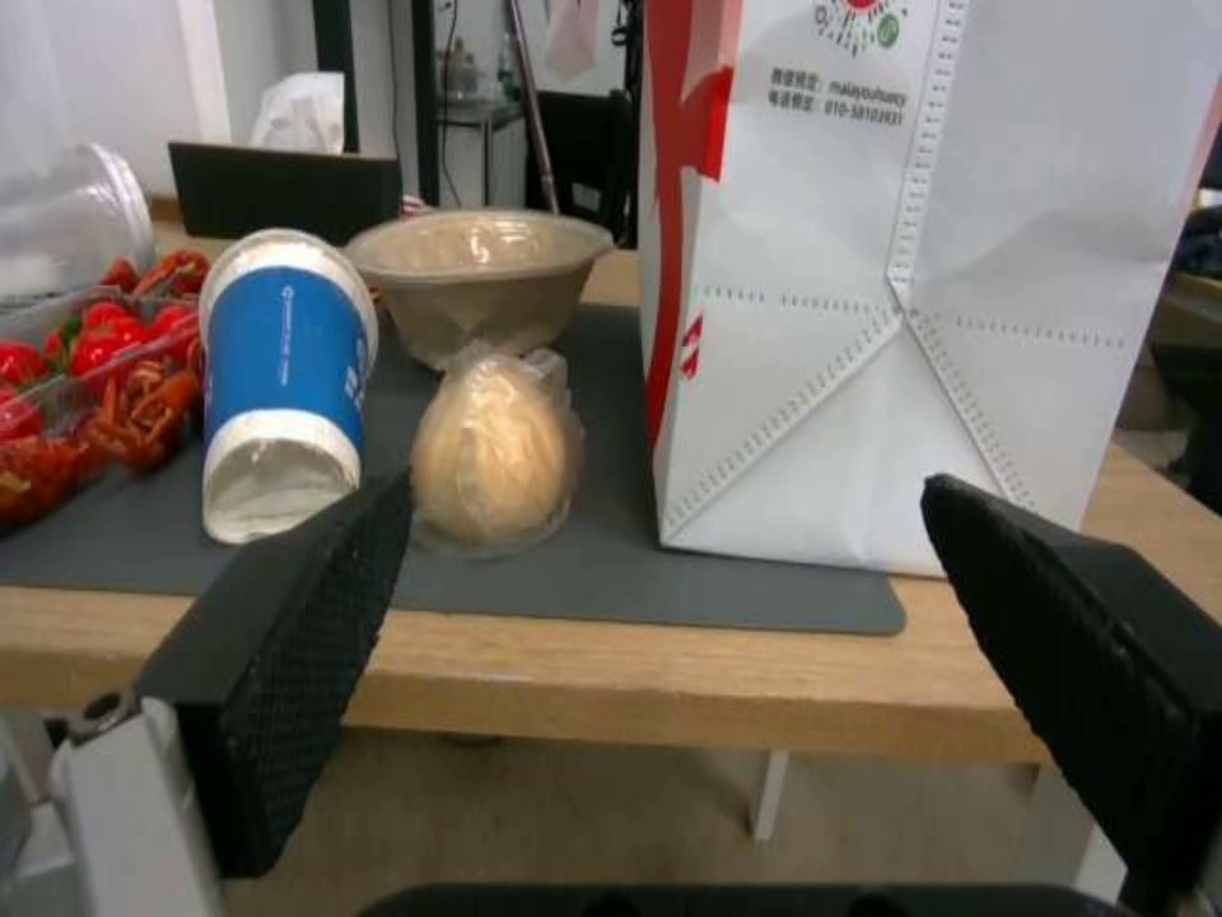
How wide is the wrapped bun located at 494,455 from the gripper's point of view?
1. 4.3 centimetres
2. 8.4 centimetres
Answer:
2
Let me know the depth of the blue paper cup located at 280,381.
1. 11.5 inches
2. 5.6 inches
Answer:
1
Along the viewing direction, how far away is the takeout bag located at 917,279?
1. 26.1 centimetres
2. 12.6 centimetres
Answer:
1
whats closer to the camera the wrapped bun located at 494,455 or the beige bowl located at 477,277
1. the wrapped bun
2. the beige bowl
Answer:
1
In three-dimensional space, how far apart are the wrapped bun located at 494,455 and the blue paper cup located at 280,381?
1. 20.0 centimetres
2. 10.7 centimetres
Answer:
2
